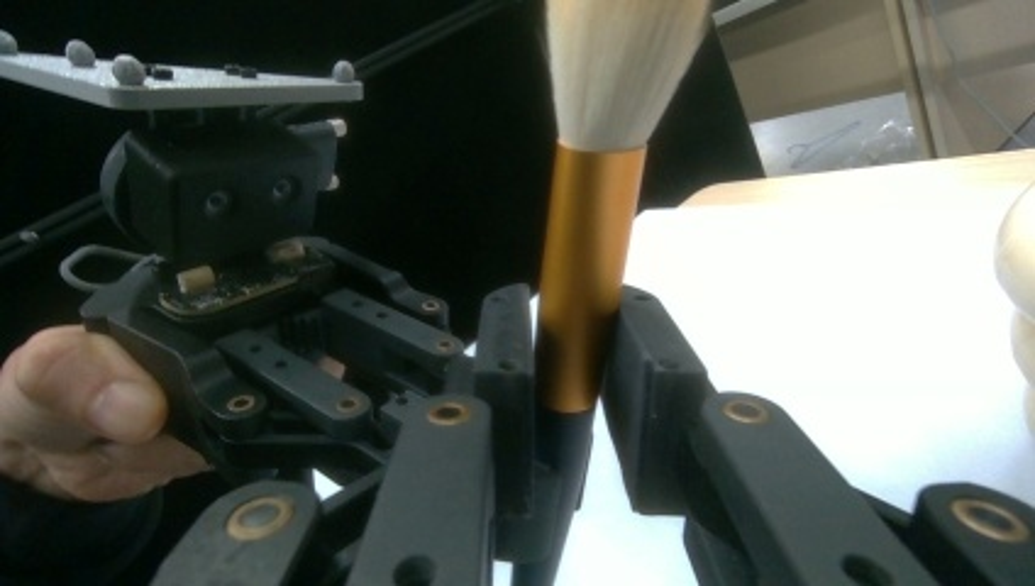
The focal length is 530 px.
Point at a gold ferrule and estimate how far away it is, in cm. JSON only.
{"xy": [594, 191], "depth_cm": 8.4}
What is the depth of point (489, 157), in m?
1.24
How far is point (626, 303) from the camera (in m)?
0.10
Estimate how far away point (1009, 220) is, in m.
0.16
